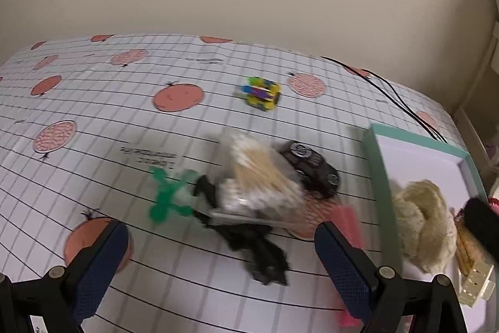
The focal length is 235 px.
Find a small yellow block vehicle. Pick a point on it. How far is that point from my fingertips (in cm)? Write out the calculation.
Where the fingertips would meet: at (219, 219), depth ~ 13.1 cm
Small yellow block vehicle: at (261, 91), depth ~ 27.0 cm
Forward = object depth - fingertip depth = 27.0 - 13.1 = 13.9 cm
Right of the fingertips ~ 5.0 cm
Down from the fingertips ~ -11.3 cm
Straight-line distance = sqrt(forward**2 + right**2 + down**2) = sqrt(13.9**2 + 5.0**2 + (-11.3)**2) = 18.6 cm
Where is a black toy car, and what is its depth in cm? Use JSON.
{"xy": [313, 168], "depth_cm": 20.4}
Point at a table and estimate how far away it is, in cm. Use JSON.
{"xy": [68, 132], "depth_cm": 26.6}
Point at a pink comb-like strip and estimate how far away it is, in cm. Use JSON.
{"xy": [347, 227], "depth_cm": 16.9}
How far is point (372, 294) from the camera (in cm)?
5.6
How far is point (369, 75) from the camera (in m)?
0.38
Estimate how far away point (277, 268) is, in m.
0.15
